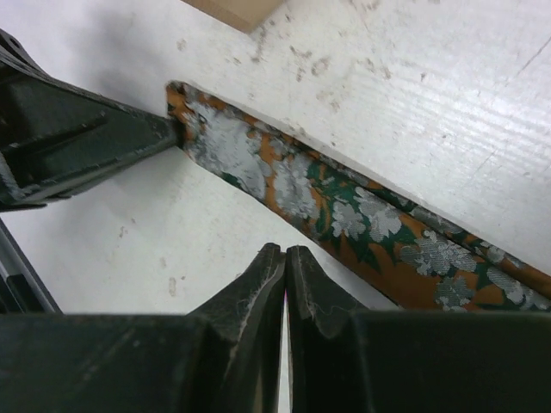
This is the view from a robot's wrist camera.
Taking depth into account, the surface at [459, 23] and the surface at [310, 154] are 73 mm apart.
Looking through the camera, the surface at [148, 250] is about 247 mm away.
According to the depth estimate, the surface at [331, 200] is 146 mm from the camera.
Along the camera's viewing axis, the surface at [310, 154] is 157 mm out.
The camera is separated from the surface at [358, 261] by 142 mm.
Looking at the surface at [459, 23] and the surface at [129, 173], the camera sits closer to the surface at [459, 23].
